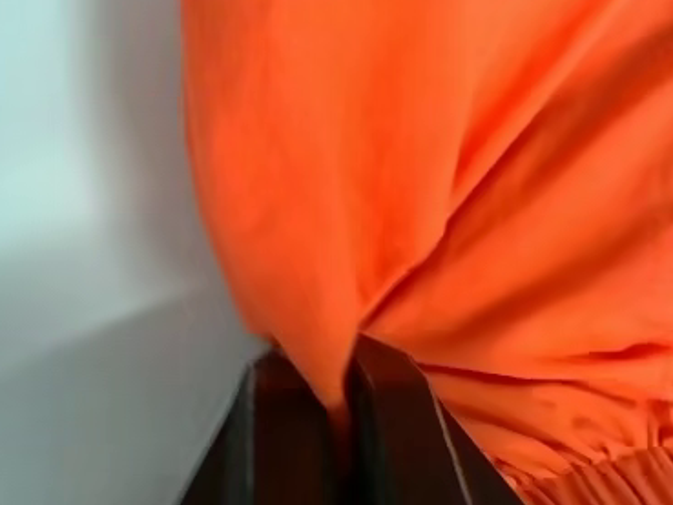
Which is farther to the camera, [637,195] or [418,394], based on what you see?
[637,195]

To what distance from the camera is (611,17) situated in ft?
0.344

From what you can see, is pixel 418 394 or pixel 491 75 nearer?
pixel 418 394

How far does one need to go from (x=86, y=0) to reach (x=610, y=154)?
72 millimetres

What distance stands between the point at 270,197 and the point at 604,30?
5.8 centimetres

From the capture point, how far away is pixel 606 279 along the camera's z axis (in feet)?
0.329

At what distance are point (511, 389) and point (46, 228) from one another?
6.4 centimetres

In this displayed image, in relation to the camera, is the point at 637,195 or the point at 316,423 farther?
the point at 637,195

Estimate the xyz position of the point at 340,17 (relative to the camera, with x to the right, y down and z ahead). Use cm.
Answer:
(0.0, -2.5, 8.0)

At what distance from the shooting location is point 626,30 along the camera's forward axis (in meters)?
0.108

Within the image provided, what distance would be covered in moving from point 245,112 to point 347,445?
0.036 m

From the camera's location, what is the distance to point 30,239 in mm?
88

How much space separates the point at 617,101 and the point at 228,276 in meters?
0.060

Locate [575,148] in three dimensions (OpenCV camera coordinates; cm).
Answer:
(3.2, -1.4, 10.1)

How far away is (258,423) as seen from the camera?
0.221 feet

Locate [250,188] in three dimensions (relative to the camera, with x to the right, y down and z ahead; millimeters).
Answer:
(-9, -7, 77)

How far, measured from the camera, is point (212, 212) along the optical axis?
8.0 cm

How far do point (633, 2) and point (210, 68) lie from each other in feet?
0.217

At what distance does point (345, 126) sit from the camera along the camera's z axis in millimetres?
82

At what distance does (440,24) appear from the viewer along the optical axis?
0.087 m

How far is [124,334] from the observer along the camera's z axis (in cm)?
9.2
